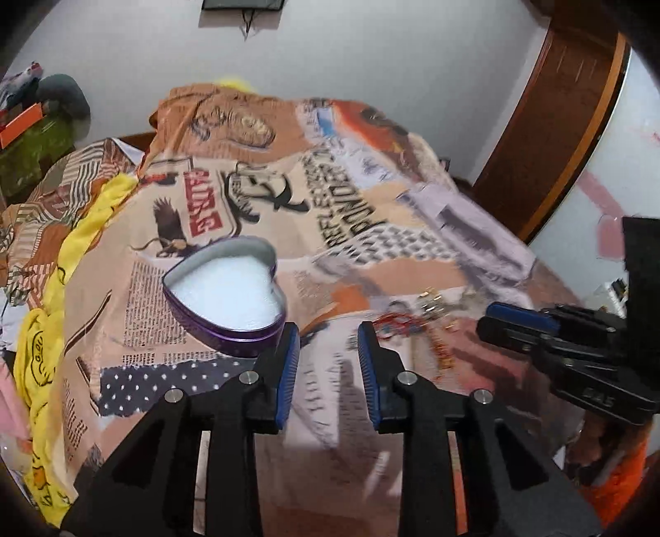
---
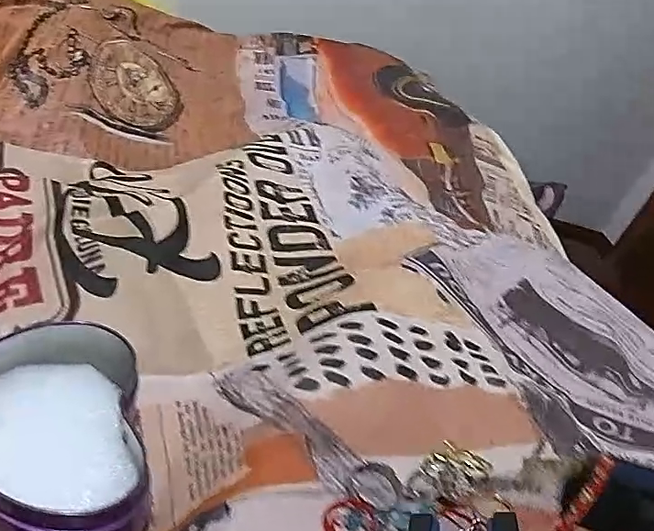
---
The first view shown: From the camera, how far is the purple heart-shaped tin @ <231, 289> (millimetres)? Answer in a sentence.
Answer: The range from the camera to the purple heart-shaped tin @ <231, 289> is 190 mm.
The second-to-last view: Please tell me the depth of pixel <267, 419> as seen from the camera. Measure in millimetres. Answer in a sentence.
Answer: Seen from the camera, pixel <267, 419> lies at a depth of 63 mm.
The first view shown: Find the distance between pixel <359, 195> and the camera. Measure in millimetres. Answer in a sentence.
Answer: Pixel <359, 195> lies at roughly 344 mm from the camera.
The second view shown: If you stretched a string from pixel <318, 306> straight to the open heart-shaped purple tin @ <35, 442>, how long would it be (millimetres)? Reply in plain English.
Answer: Straight-line distance, pixel <318, 306> to the open heart-shaped purple tin @ <35, 442>: 167 mm.
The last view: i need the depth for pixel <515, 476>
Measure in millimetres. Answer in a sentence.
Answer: The camera sees pixel <515, 476> at a depth of 222 mm.
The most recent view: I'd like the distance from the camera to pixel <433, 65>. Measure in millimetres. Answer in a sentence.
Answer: Pixel <433, 65> sits 1618 mm from the camera.
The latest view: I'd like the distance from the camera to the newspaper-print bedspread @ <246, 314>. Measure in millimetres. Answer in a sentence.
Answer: Along the camera's viewing axis, the newspaper-print bedspread @ <246, 314> is 317 mm out.
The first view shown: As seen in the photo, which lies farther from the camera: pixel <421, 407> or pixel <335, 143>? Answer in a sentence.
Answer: Depth comparison of pixel <421, 407> and pixel <335, 143>: the farther is pixel <335, 143>.
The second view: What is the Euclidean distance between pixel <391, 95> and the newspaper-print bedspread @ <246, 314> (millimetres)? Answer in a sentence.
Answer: The direct distance between pixel <391, 95> and the newspaper-print bedspread @ <246, 314> works out to 570 mm.
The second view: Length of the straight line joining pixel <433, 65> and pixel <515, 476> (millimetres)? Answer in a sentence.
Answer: Taking depth into account, pixel <433, 65> and pixel <515, 476> are 1577 mm apart.
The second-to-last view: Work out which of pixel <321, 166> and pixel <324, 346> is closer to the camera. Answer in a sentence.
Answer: Weighing pixel <321, 166> against pixel <324, 346> for camera distance, the nearer is pixel <324, 346>.
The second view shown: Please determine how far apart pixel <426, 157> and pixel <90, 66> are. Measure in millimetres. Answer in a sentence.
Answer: The real-world distance between pixel <426, 157> and pixel <90, 66> is approximately 437 mm.
